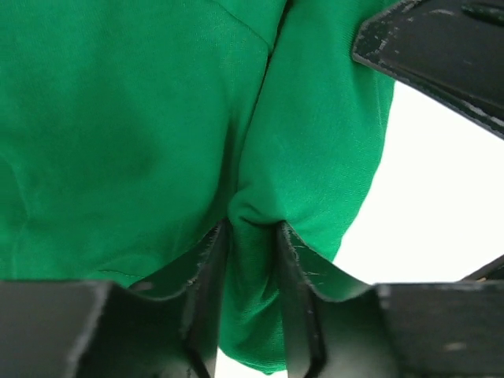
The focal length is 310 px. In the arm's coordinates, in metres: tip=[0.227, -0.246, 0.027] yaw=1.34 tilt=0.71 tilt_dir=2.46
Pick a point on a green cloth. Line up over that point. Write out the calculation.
Green cloth: pixel (158, 118)
Spot straight below the gripper: (250, 228)
Gap right in the image ≈ -0.038 m
Gap up in the image ≈ 0.052 m
Image right, in the arm's axes = (cos(yaw), sin(yaw)) = (cos(1.34), sin(1.34)) = (0.229, 0.973)
Image up, in the arm's axes = (-sin(yaw), cos(yaw)) = (-0.973, 0.229)
Move = gap right × image right + gap up × image up = -0.038 × (0.229, 0.973) + 0.052 × (-0.973, 0.229) = (-0.059, -0.025) m
Goal = tip + move = (0.227, -0.246) + (-0.059, -0.025) = (0.168, -0.271) m
Distance to move = √((-0.059)² + (-0.025)²) = 0.064 m
Lined up before moving (within 0.02 m)? 0.064 ≥ 0.02, so no
